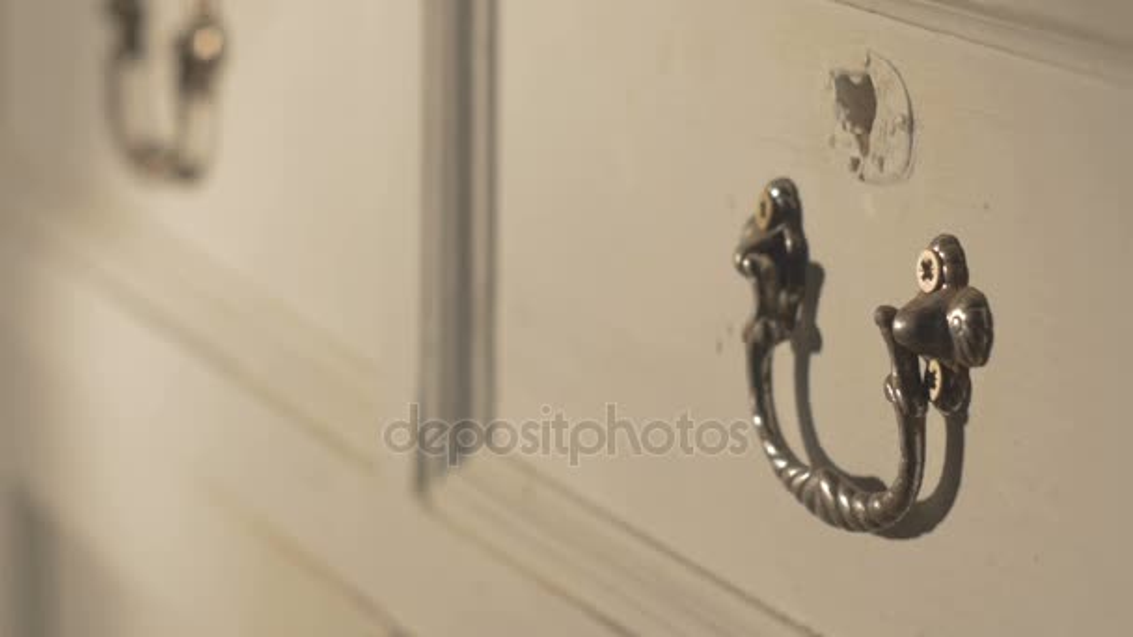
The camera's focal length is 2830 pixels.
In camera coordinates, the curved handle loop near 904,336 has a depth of 585 millimeters.
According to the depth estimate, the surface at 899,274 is 609 millimeters from the camera.
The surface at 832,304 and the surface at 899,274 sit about 25 millimeters from each other.
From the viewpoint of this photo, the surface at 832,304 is 630 millimeters away.
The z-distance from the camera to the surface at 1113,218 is 559 millimeters.
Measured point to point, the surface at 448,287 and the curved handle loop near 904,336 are 199 millimeters apart.
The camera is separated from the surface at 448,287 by 756 millimeters.
